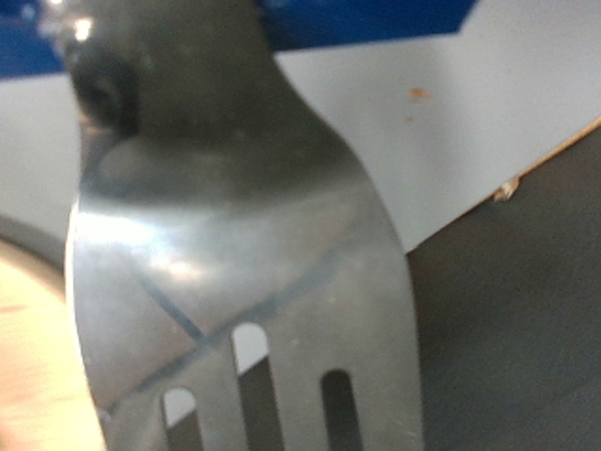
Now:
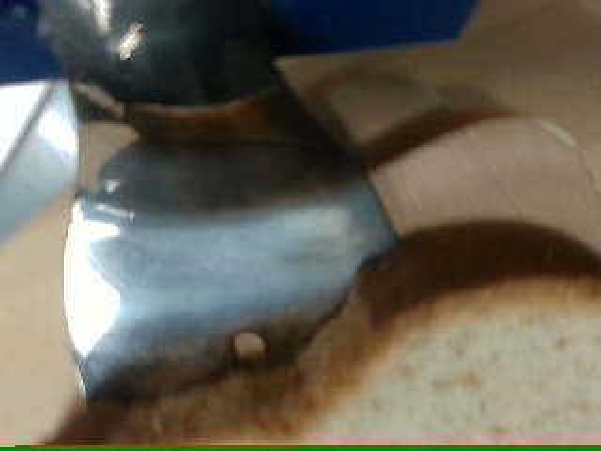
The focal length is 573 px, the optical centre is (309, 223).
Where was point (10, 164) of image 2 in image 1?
out of view
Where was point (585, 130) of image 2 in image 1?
out of view
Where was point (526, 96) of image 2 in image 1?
out of view
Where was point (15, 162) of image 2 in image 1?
out of view
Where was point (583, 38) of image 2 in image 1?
out of view
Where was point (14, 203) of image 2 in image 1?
out of view
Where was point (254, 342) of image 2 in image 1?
out of view
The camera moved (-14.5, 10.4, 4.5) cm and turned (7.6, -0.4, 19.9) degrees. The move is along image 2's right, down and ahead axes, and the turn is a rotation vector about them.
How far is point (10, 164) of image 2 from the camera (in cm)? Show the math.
In image 1: out of view, so can't triangulate
Estimated depth ≈ 10.5 cm
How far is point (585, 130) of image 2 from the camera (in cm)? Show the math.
In image 1: out of view, so can't triangulate
Estimated depth ≈ 10.8 cm
